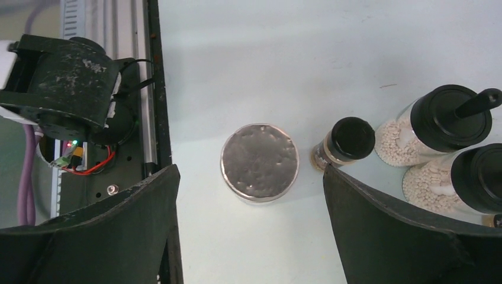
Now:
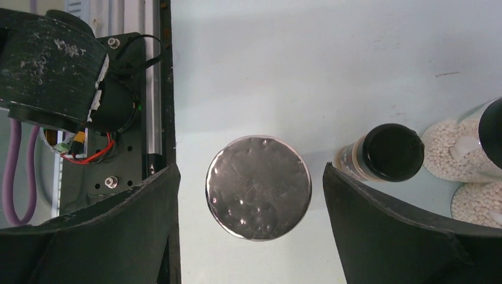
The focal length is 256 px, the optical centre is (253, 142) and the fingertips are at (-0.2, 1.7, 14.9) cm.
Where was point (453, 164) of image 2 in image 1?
[400, 153]
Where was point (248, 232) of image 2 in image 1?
[256, 193]
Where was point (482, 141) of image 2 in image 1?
[415, 129]
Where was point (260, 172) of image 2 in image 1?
[261, 148]
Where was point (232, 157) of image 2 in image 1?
[240, 140]
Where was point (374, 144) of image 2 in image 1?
[339, 132]
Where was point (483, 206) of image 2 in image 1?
[424, 181]
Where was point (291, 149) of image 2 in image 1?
[282, 132]
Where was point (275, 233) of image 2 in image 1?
[276, 191]
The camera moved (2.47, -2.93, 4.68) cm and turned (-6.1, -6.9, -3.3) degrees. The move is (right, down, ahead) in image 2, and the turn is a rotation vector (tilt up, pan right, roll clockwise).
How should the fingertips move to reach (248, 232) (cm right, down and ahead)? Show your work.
In image 1: (256, 193)
Lens distortion: small
Without the rotation = (256, 193) rotated by (6.1, 6.9, 3.3) degrees = (285, 166)
Parallax in y = 166 - 232 = -66 px
Pixels from centre = 166 - 142 = 24 px
Depth = (focal length · move down - pixels from centre · move ahead) / parallax = (256 · (-2.93) - 24 · 4.68) / (-66) = (-750.08 - 112.32) / (-66) = -862.4 / (-66) = 13.1 cm
Right of the camera = (x - centre x) · depth / focal length = (248 - 253) · 13.1 / 256 = -0.3 cm
Down from the camera = (y - centre y) · depth / focal length = (232 - 142) · 13.1 / 256 = 4.6 cm
From the fingertips = (right, down, depth) - fingertips = (-0.3, 4.6, 13.1) - (-0.2, 1.7, 14.9) = (-0.1, 2.9, -1.8) cm
Between the fingers? maybe
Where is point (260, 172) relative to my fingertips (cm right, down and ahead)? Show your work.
In image 1: (261, 148)
Lens distortion: small
Without the rotation = (261, 148) rotated by (6.1, 6.9, 3.3) degrees = (293, 122)
Parallax in y = 122 - 172 = -50 px
Pixels from centre = 122 - 142 = -20 px
Depth = (focal length · move down - pixels from centre · move ahead) / parallax = (256 · (-2.93) - (-20) · 4.68) / (-50) = (-750.08 - (-93.6)) / (-50) = -656.48 / (-50) = 13.1 cm
Right of the camera = (x - centre x) · depth / focal length = (260 - 253) · 13.1 / 256 = 0.4 cm
Down from the camera = (y - centre y) · depth / focal length = (172 - 142) · 13.1 / 256 = 1.5 cm
From the fingertips = (right, down, depth) - fingertips = (0.4, 1.5, 13.1) - (-0.2, 1.7, 14.9) = (0.6, -0.2, -1.8) cm
Between the fingers? maybe
